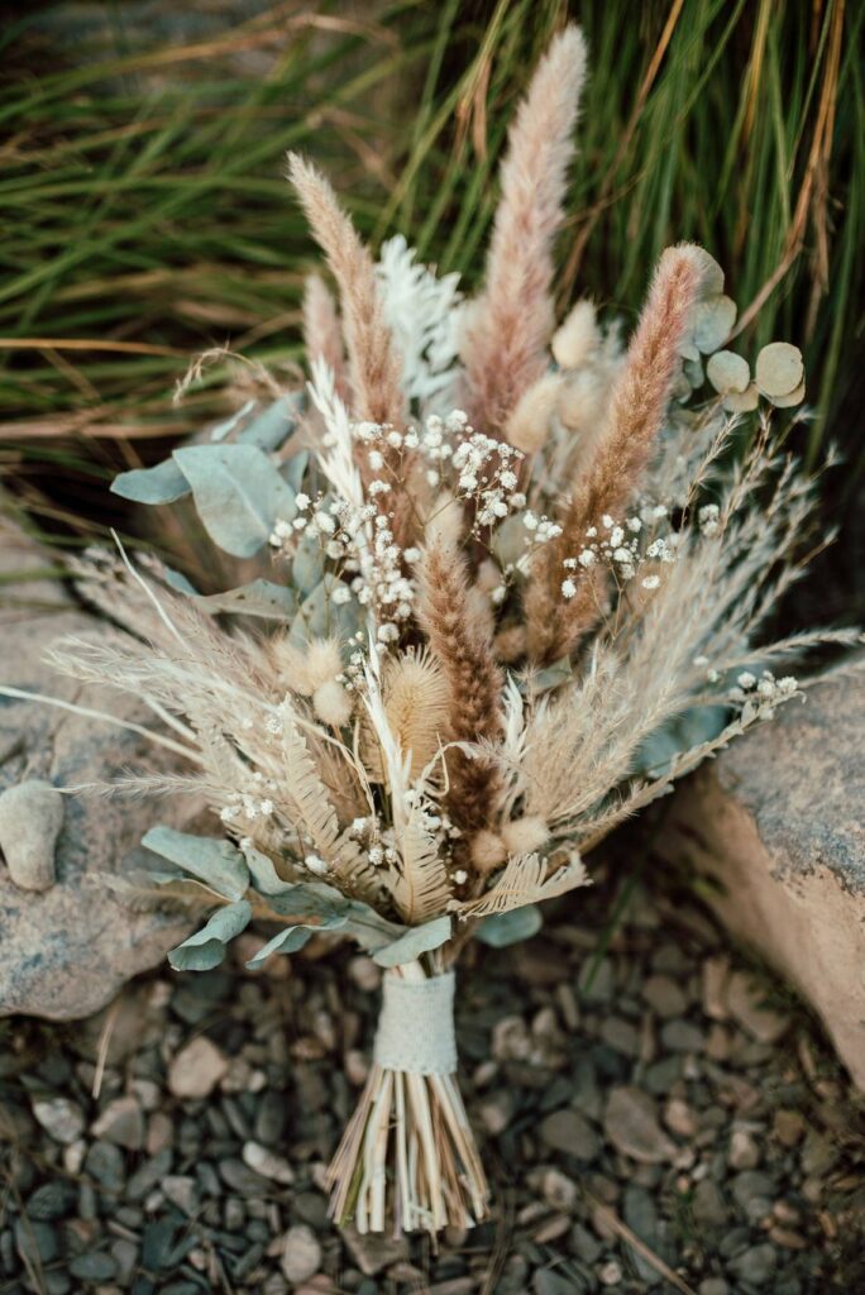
- Let me know the depth of the white fabric ribbon wrap. Roughly is fine. Reply in plain English.
- Its depth is about 748 mm.
- Would the bouquet stem @ (411, 1121) be more than 1300 mm from the camera in this shot?
- No
- Is the dried grass spike @ (525, 243) at less than 600 mm from the camera?
- No
- What's the distance to the eucalyptus leaf @ (235, 495) from the camera position? Roughly is fine. Reply in plain English.
- 736 mm from the camera.
- Range to pixel (60, 166)? Roughly is fine. Reply in plain English.
- 943 mm or so.
- Pixel (329, 875) is less than 1300 mm from camera, true?
- Yes
- does pixel (812, 866) exceed 1700 mm in distance from the camera
- No
- Camera distance of pixel (79, 939)? Roughly is fine. Reply in plain English.
- It's 748 mm away.
